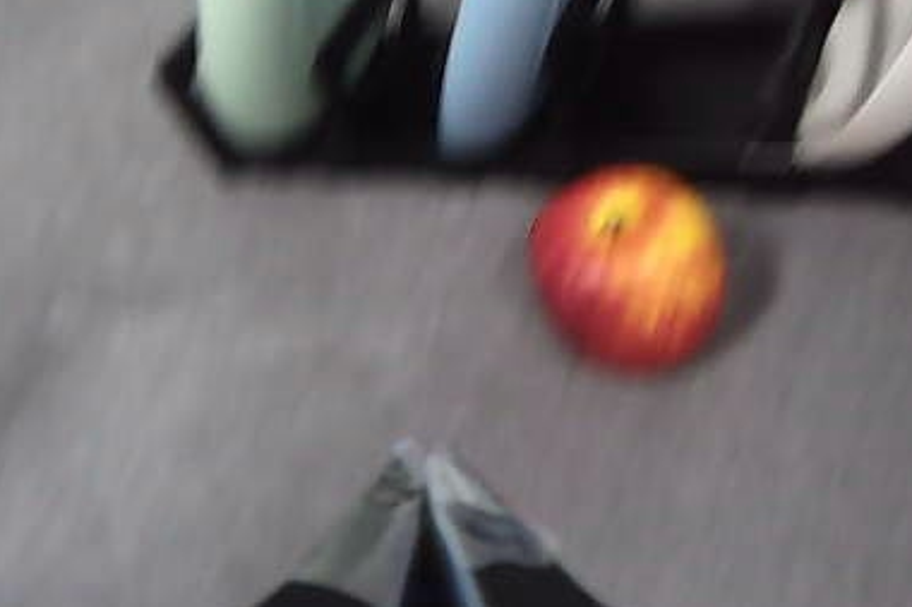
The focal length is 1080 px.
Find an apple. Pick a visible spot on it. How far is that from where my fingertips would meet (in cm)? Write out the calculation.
Where the fingertips would meet: pixel (426, 480), depth ≈ 13.4 cm
Apple: pixel (630, 265), depth ≈ 37.7 cm
Forward = object depth − fingertip depth = 37.7 − 13.4 = 24.3 cm
Right of the fingertips ≈ 7.1 cm
Down from the fingertips ≈ -2.8 cm
Total distance = √(forward² + right² + down²) = √(24.3² + 7.1² + (-2.8)²) = 25.5 cm
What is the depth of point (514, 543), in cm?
10.6
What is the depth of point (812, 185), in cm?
44.8
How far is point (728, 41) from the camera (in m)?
0.53
